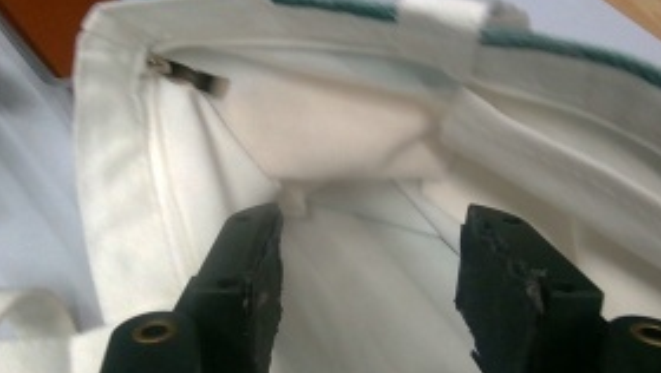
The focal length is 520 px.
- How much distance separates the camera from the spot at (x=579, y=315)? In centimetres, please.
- 7.1 cm
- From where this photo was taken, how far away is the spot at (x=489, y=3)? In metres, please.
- 0.136 m
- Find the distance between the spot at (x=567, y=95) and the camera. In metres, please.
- 0.148 m
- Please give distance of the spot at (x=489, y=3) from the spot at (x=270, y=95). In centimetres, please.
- 10.8 cm
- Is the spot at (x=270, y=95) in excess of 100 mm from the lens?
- yes
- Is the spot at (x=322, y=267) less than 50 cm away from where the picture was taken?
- yes
